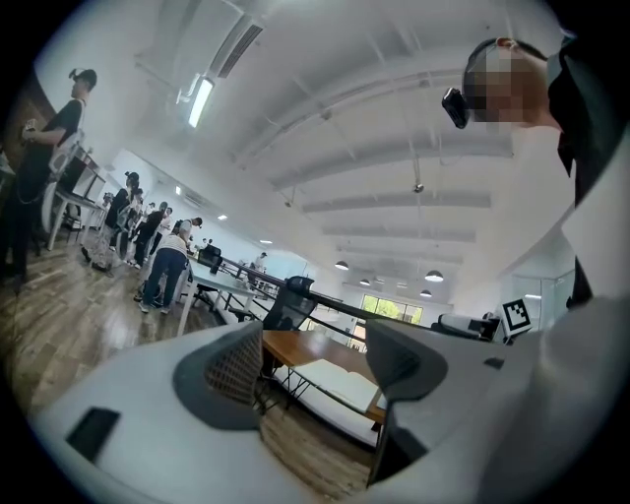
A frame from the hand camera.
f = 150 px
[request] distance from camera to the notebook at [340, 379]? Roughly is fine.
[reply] approx. 46 centimetres
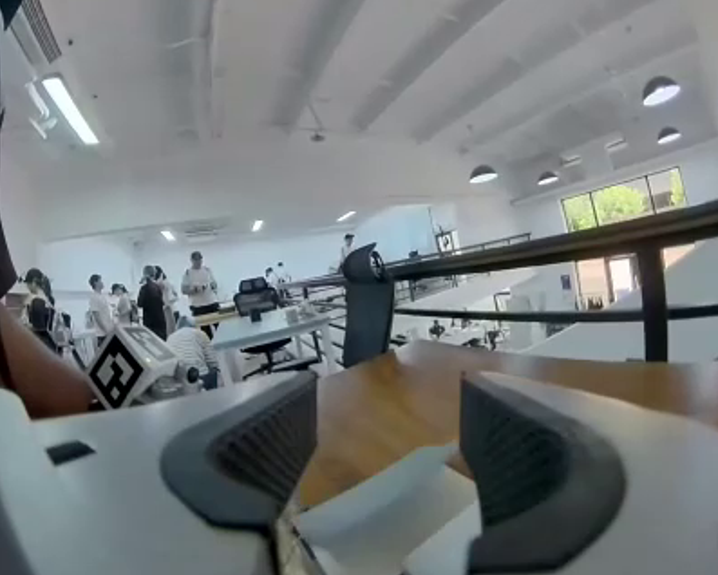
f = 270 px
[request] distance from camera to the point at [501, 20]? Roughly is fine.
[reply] approx. 202 centimetres
